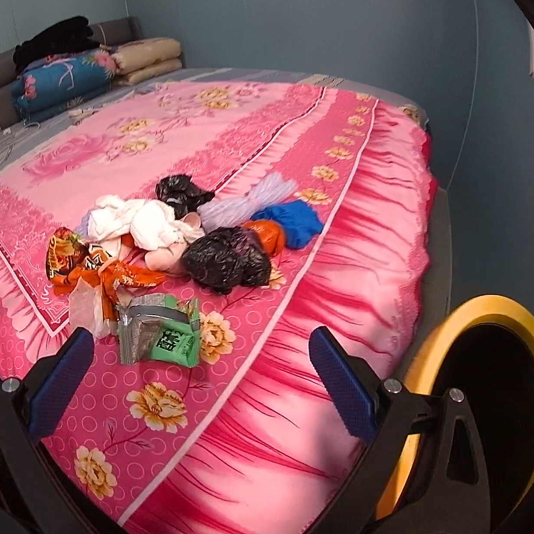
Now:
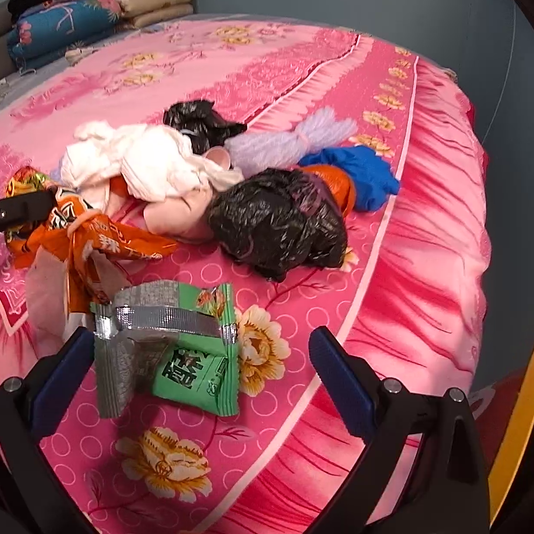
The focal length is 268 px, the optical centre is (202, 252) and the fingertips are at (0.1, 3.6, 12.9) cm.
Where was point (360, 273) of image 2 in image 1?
[286, 289]
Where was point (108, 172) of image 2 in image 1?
[121, 231]
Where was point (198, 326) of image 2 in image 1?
[177, 317]
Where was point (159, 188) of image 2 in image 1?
[154, 242]
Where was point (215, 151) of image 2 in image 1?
[190, 216]
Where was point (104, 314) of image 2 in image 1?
[124, 313]
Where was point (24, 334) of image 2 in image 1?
[63, 335]
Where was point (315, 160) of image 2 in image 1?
[261, 215]
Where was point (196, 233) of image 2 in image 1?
[177, 269]
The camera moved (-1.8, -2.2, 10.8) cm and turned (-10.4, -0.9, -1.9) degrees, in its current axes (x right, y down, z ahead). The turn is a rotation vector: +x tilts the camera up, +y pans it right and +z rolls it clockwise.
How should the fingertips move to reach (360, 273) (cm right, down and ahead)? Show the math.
In image 1: (286, 289)
Lens distortion: too large to triangulate
Depth by eye: about 16.1 cm
Right of the camera: about 10.8 cm
Down from the camera: about 1.5 cm
Offset = (right, down, depth) - fingertips = (10.8, 1.5, 16.1) - (0.1, 3.6, 12.9) = (10.7, -2.1, 3.2) cm
If I closed now, would that point be between the fingertips? no
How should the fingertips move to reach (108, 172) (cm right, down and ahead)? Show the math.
In image 1: (121, 231)
Lens distortion: too large to triangulate
Depth by eye: about 18.3 cm
Right of the camera: about -7.0 cm
Down from the camera: about -5.9 cm
Offset = (right, down, depth) - fingertips = (-7.0, -5.9, 18.3) - (0.1, 3.6, 12.9) = (-7.1, -9.5, 5.4) cm
If I closed now, would that point be between the fingertips? no
